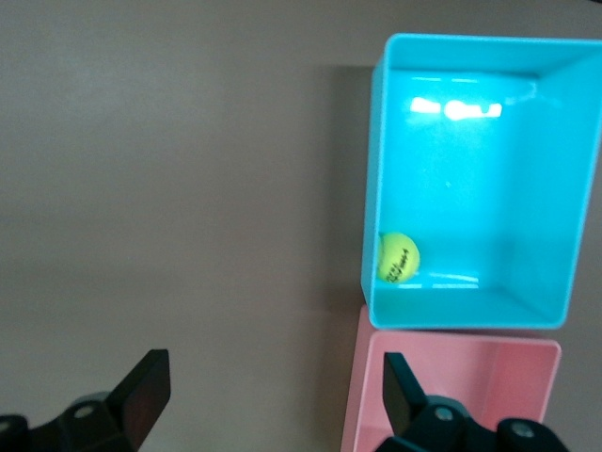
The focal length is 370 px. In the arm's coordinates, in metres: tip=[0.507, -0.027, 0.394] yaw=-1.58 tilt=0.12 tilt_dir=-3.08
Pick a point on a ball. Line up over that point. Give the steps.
Ball: at (397, 257)
Where the gripper would land: (290, 211)
Gap right in the picture ≈ 0.135 m
Gap up in the picture ≈ -0.050 m
Picture right, in the arm's axes = (cos(yaw), sin(yaw)) = (cos(-1.58), sin(-1.58)) = (-0.009, -1.000)
Picture up, in the arm's axes = (-sin(yaw), cos(yaw)) = (1.000, -0.009)
Move = gap right × picture right + gap up × picture up = 0.135 × (-0.009, -1.000) + (-0.050) × (1.000, -0.009) = (-0.051, -0.135) m
Goal = tip + move = (0.507, -0.027) + (-0.051, -0.135) = (0.456, -0.162) m
Distance to move = √((-0.051)² + (-0.135)²) = 0.144 m
Lined up before moving (within 0.02 m)? 0.144 ≥ 0.02, so no
